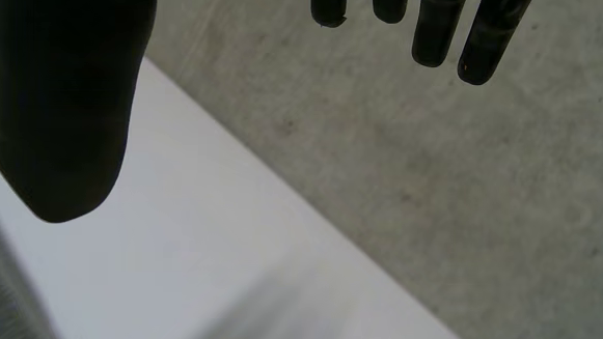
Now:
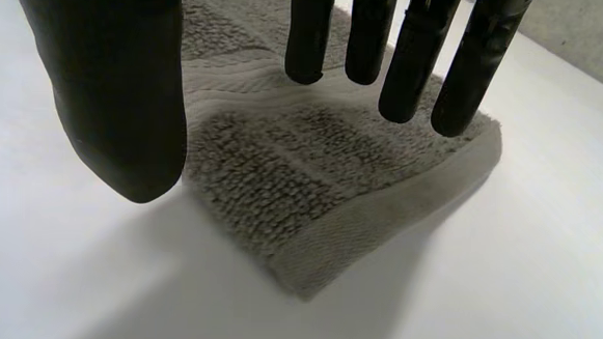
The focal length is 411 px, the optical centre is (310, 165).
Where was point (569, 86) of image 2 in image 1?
[346, 293]
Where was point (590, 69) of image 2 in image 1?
[381, 263]
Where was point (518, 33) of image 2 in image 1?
[322, 218]
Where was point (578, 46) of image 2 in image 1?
[372, 239]
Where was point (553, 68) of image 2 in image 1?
[340, 268]
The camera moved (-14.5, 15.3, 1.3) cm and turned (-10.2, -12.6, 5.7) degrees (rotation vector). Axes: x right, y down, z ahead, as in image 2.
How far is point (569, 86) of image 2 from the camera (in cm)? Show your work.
Match in image 1: (346, 293)
Lens distortion: small
With the camera's turn undone = (346, 293) rotated by (10.2, 12.6, -5.7) degrees = (447, 211)
Parallax in y = 211 - 86 = 125 px
Pixels from centre = 211 - 165 = 46 px
Depth = (focal length * move down - pixels from centre * move ahead) / parallax = (411 * 15.3 - 46 * 1.3) / 125 = (6288.3 - 59.8) / 125 = 6228.5 / 125 = 49.8 cm
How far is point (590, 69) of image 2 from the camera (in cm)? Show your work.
Match in image 1: (381, 263)
Lens distortion: small
With the camera's turn undone = (381, 263) rotated by (10.2, 12.6, -5.7) degrees = (483, 179)
Parallax in y = 179 - 69 = 110 px
Pixels from centre = 179 - 165 = 14 px
Depth = (focal length * move down - pixels from centre * move ahead) / parallax = (411 * 15.3 - 14 * 1.3) / 110 = (6288.3 - 18.2) / 110 = 6270.1 / 110 = 57.0 cm
